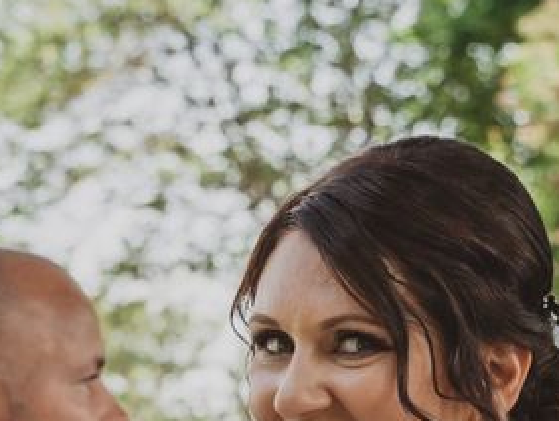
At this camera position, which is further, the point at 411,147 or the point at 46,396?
the point at 46,396

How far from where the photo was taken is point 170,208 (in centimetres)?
1825

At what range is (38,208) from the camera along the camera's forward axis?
17944 millimetres

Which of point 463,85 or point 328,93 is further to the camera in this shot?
point 328,93

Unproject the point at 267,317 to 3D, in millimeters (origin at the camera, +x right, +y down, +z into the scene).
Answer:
(-13, 114, 1820)

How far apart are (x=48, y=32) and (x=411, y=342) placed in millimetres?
17087

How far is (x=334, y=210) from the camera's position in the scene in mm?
1790

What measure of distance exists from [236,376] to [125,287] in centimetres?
185

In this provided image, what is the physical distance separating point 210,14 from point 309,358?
16506 millimetres

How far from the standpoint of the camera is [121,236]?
18.2 meters

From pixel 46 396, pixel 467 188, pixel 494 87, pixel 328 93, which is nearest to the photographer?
pixel 467 188

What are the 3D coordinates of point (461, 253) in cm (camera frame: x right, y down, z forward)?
(19, 5, 176)

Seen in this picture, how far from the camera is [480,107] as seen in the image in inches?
536

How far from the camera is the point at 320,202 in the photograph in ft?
5.93

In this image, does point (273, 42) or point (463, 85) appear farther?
point (273, 42)

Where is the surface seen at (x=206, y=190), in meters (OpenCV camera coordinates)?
(-0.78, -0.21, 18.20)

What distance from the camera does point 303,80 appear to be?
58.2ft

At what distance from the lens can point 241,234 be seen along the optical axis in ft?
59.5

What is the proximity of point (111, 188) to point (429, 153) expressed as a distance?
54.1 feet

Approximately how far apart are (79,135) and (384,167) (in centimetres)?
1667

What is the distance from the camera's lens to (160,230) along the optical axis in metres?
18.3

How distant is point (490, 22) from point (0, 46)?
7395 mm

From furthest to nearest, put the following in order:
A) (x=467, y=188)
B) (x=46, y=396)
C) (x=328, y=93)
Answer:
(x=328, y=93) → (x=46, y=396) → (x=467, y=188)
